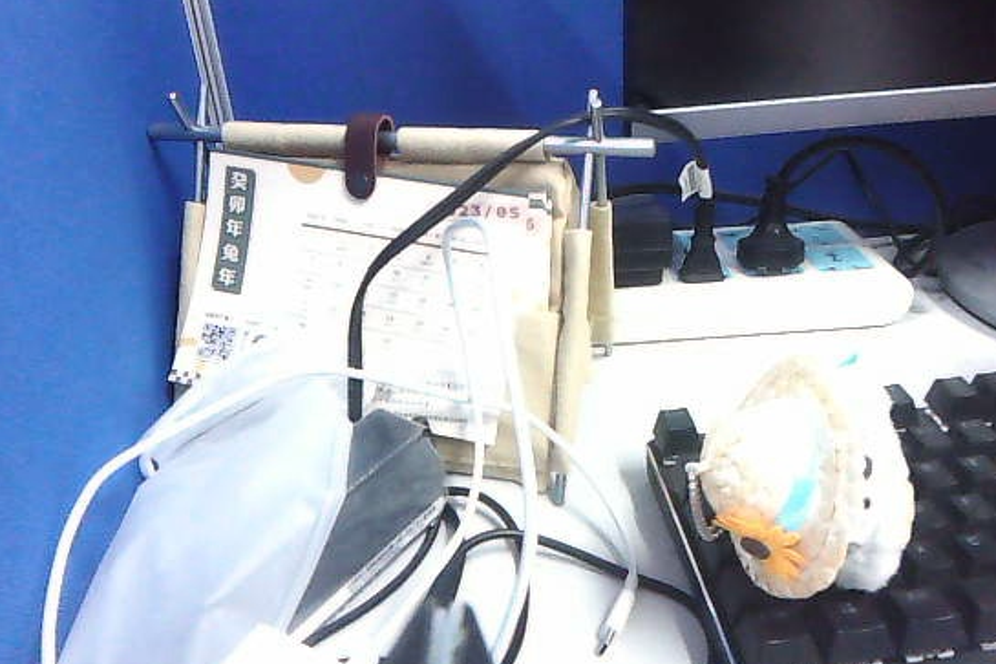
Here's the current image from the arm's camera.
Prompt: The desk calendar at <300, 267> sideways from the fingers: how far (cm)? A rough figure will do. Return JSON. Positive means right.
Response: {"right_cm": -10}

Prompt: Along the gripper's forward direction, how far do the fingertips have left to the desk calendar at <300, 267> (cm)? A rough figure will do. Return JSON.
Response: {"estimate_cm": 28}

